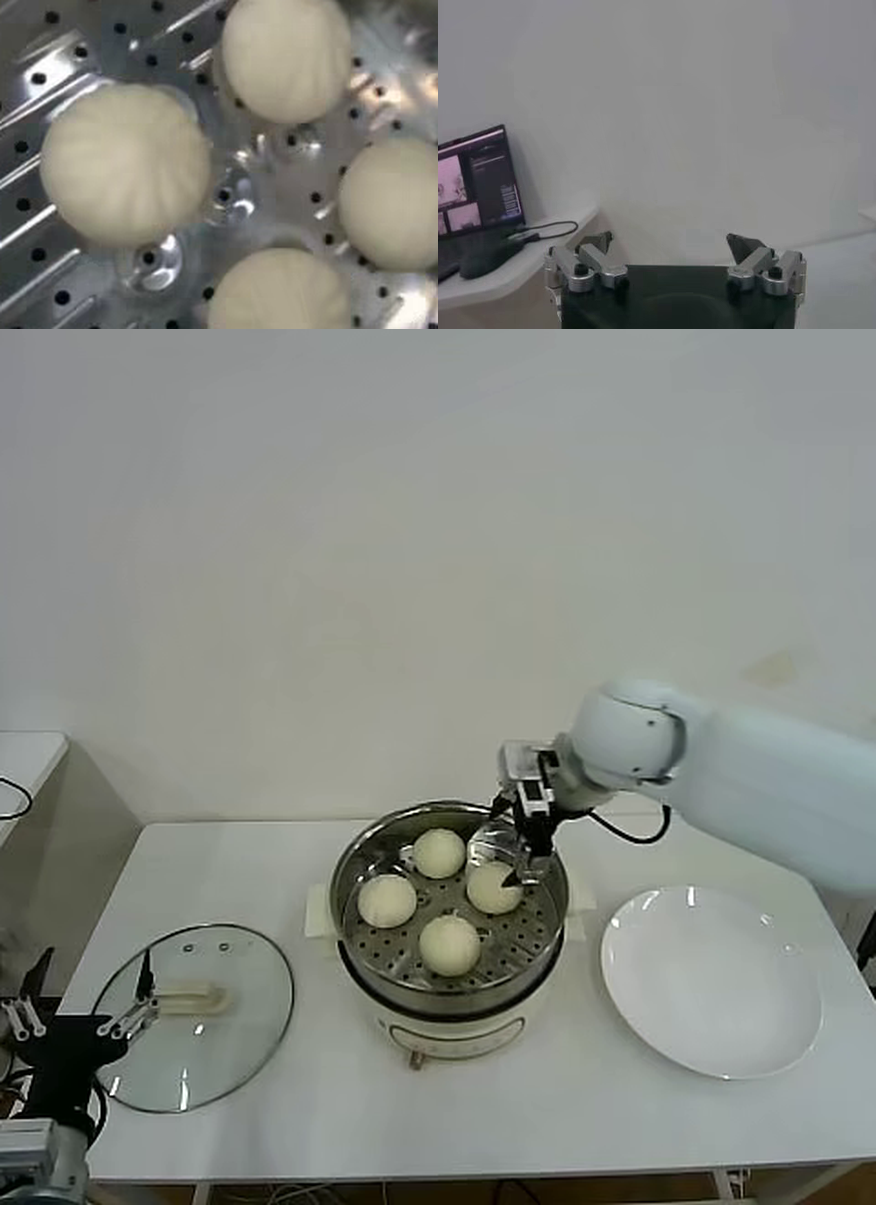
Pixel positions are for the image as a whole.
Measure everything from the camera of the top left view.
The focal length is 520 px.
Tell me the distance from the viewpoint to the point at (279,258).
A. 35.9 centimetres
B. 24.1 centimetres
B
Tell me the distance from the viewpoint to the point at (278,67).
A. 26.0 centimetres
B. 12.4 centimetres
A
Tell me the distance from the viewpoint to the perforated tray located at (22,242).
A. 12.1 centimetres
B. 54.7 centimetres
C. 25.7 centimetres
C
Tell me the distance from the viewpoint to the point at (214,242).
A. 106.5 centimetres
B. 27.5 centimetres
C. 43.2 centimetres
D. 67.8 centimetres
B
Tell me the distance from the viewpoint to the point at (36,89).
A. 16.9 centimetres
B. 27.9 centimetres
B
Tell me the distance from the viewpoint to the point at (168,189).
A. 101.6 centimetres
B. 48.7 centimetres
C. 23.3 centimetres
C
